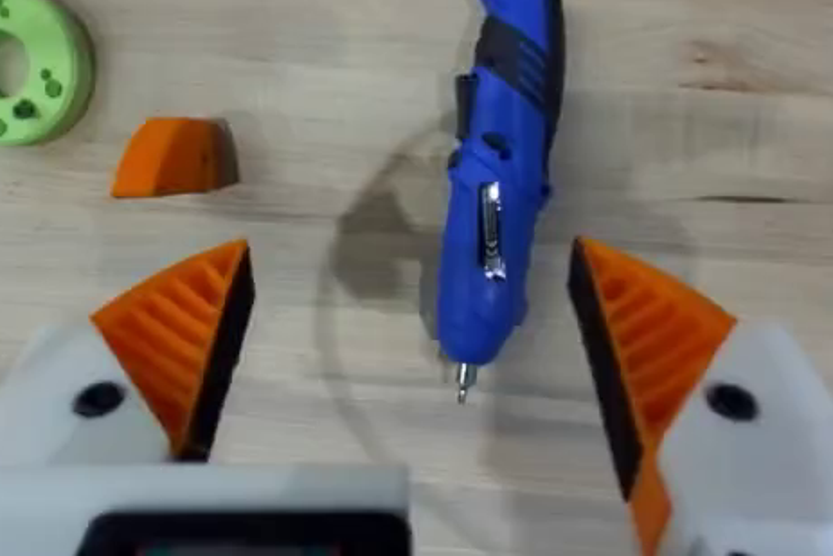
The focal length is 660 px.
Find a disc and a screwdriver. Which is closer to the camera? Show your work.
Disc: pixel (6, 62), depth ≈ 37.6 cm
Screwdriver: pixel (504, 179), depth ≈ 32.6 cm
Compare the depths: 32.6 < 37.6
Closer: screwdriver
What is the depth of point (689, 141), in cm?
35.9
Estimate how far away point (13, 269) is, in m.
0.388
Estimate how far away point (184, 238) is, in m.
0.381
